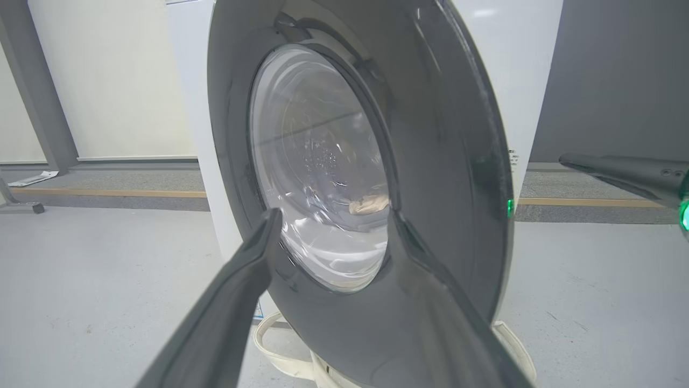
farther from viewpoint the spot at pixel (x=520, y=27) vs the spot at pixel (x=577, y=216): the spot at pixel (x=577, y=216)
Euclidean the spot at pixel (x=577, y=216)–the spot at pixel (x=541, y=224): 16.9 centimeters
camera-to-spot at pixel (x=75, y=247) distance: 112.2 centimeters
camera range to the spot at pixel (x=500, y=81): 39.9 centimeters
